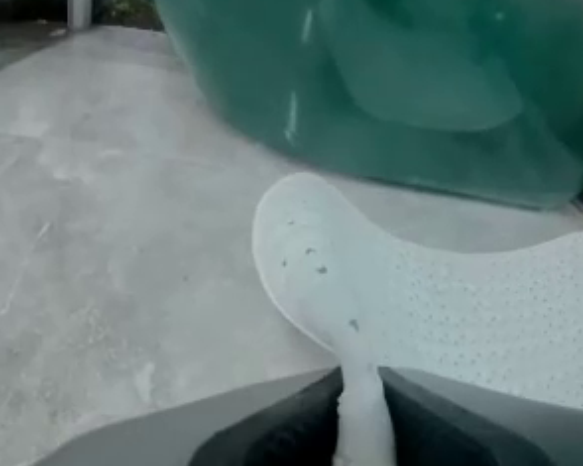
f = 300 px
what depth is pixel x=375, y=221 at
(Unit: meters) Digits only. 0.357
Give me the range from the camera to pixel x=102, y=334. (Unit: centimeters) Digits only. 20.2
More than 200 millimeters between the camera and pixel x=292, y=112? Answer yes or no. Yes.
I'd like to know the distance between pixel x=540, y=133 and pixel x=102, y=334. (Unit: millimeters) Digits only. 557
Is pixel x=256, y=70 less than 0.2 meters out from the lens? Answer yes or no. No.
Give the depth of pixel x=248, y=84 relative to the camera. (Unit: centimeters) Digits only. 33.7
